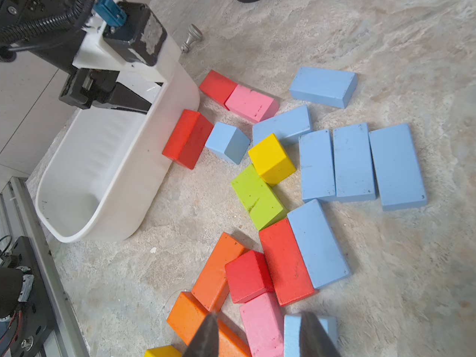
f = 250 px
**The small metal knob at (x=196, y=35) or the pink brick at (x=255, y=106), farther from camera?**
The small metal knob

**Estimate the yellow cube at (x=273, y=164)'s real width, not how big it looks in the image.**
3.1 cm

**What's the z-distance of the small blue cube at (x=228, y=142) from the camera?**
26.1 cm

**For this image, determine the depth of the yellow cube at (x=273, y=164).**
22.7 cm

